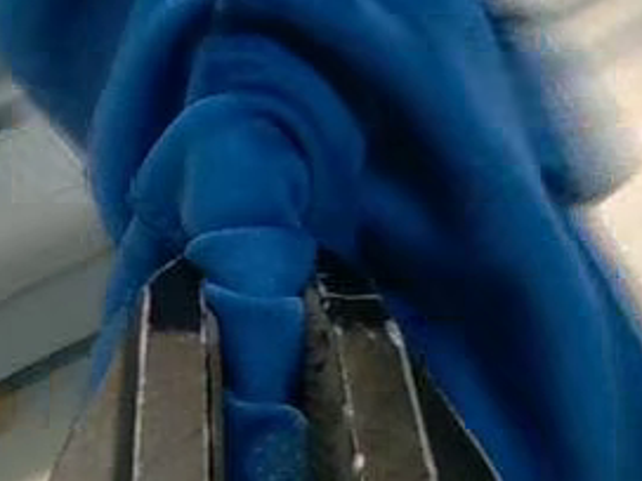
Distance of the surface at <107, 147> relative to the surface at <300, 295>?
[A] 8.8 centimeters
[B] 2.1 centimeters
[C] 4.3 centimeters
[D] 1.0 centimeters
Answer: [C] 4.3 centimeters
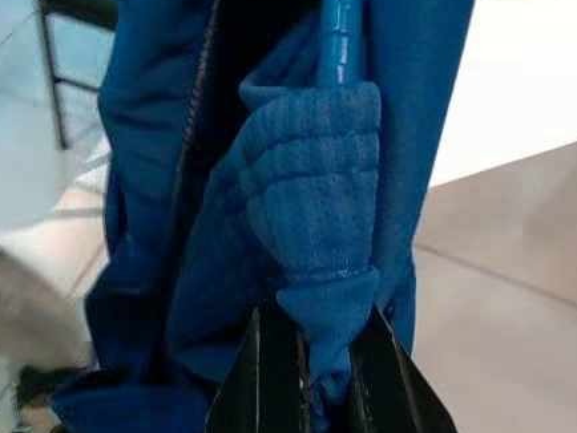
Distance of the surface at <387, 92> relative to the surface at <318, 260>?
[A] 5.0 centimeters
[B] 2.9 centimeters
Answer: [B] 2.9 centimeters
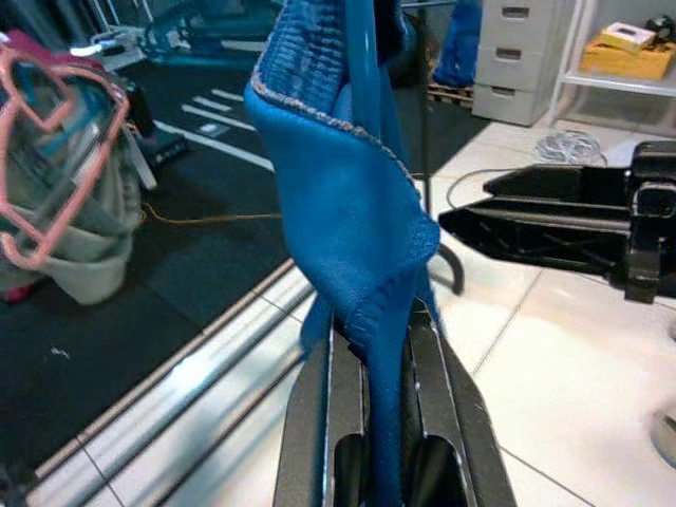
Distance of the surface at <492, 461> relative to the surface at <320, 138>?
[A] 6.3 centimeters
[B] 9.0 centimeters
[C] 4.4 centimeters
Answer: [A] 6.3 centimeters
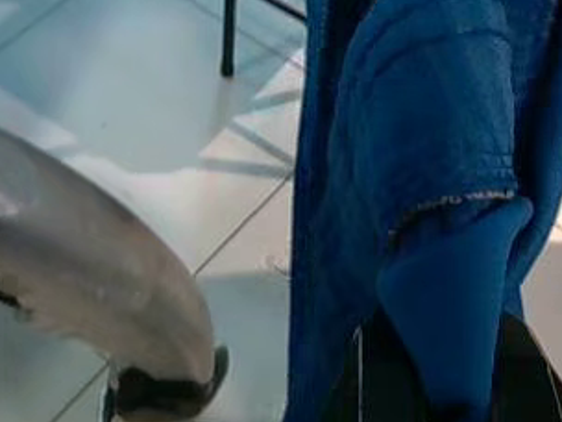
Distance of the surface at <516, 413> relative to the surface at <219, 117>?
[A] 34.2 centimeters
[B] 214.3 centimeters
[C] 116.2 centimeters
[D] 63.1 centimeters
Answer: [C] 116.2 centimeters
